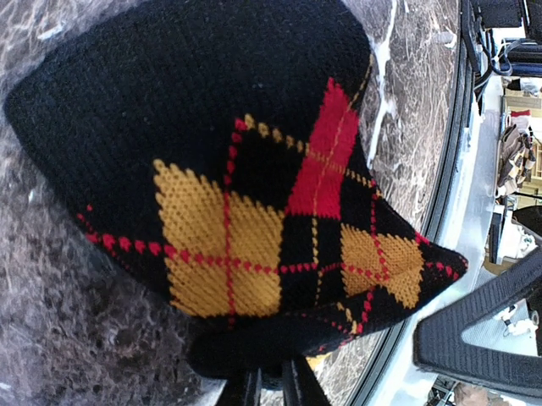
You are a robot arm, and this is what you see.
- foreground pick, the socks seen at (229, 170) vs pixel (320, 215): The socks seen at (229, 170)
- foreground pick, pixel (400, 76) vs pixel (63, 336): Pixel (63, 336)
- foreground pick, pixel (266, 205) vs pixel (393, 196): Pixel (266, 205)
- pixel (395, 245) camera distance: 9.1cm
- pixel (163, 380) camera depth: 7.4cm
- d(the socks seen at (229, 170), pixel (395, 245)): 6.4cm
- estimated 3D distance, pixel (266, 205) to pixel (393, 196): 10.1cm
